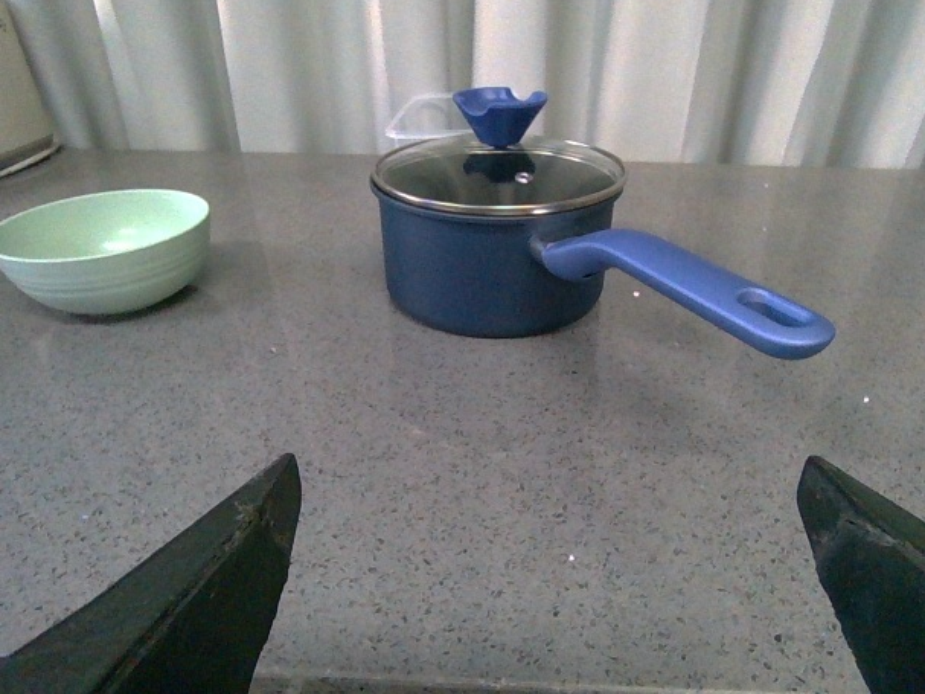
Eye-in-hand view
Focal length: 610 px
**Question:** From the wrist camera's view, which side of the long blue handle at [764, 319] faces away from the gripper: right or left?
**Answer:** right

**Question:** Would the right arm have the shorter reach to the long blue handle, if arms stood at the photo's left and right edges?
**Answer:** yes

